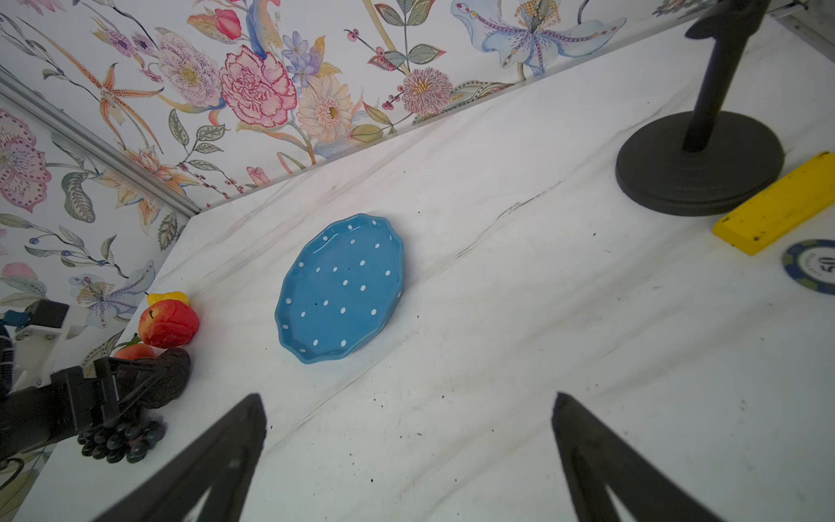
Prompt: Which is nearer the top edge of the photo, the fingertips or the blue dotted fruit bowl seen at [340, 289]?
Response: The blue dotted fruit bowl seen at [340, 289] is nearer the top of the photo than the fingertips.

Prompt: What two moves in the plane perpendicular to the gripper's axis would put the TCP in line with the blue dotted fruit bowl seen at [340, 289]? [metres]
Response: The gripper should go 0.091 metres left and 0.127 metres down.

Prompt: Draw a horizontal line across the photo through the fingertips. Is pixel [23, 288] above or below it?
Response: Pixel [23, 288] appears above the fingertips in the photo.

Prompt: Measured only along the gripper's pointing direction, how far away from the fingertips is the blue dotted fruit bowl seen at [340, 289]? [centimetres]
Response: Roughly 25.9 centimetres.

